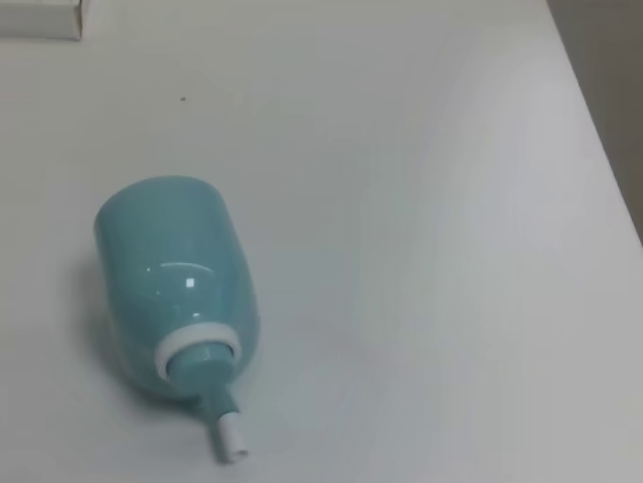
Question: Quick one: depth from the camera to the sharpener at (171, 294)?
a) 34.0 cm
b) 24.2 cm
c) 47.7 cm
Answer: a) 34.0 cm

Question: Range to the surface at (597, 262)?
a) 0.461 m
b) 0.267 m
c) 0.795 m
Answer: a) 0.461 m

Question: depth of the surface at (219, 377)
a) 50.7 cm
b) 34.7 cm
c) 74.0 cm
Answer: b) 34.7 cm

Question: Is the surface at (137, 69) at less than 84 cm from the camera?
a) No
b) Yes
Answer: b) Yes

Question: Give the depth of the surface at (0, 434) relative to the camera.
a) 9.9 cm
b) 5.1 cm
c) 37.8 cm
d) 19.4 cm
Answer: c) 37.8 cm

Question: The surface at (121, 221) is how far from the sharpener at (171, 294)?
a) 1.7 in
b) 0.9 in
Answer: a) 1.7 in

